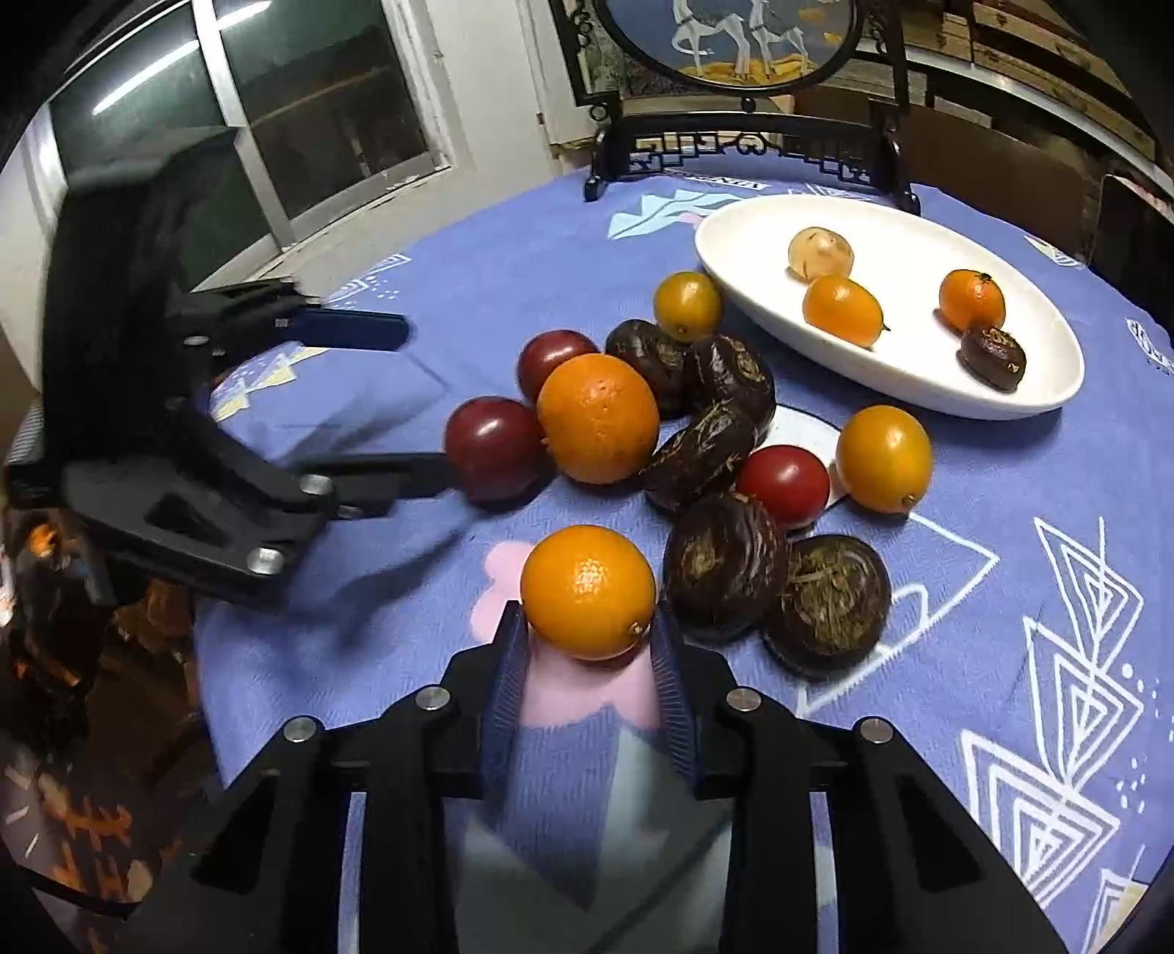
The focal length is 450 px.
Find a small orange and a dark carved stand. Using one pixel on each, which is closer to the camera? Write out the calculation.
Small orange: pixel (589, 591), depth ≈ 10.6 cm
Dark carved stand: pixel (749, 140), depth ≈ 38.4 cm
Comparison: 10.6 < 38.4
Closer to the camera: small orange
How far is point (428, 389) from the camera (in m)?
0.236
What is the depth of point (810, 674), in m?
0.109
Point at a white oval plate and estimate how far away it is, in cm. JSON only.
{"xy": [742, 250], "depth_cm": 24.8}
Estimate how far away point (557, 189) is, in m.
0.486
